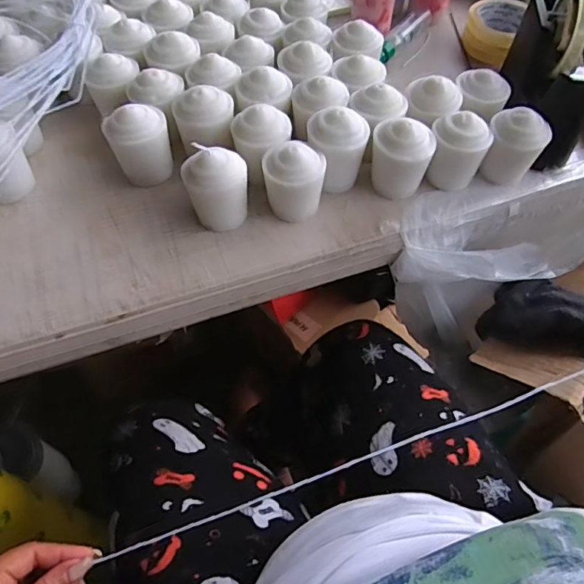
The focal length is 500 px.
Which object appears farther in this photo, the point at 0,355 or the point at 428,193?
the point at 428,193

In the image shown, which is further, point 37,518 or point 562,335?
point 37,518

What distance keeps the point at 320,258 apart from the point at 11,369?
282 mm

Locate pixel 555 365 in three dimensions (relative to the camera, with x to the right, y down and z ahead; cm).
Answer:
(28.7, 8.0, 53.3)

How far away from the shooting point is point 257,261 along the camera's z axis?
1.502ft

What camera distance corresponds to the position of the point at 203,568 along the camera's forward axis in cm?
43.4

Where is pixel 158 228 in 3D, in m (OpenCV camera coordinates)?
(-0.126, -0.060, 0.472)

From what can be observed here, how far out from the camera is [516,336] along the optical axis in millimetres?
570

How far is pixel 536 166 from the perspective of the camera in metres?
0.51

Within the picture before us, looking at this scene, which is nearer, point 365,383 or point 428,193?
point 428,193

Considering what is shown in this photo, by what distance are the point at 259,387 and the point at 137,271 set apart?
602mm

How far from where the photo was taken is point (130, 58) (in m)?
0.53

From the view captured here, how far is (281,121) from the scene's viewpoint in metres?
0.47

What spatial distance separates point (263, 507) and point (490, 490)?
21.4 centimetres

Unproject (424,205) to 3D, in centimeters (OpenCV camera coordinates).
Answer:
(13.3, -8.6, 49.2)

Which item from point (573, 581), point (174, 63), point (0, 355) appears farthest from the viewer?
point (174, 63)

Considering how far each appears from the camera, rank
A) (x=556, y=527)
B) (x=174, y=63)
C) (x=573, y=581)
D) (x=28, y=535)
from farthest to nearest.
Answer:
(x=28, y=535), (x=174, y=63), (x=556, y=527), (x=573, y=581)

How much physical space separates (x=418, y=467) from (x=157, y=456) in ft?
0.88

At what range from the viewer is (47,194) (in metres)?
0.50

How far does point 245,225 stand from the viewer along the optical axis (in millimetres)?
477

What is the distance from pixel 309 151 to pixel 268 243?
0.300ft

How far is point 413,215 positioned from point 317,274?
0.11 metres

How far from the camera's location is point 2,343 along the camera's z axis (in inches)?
16.21
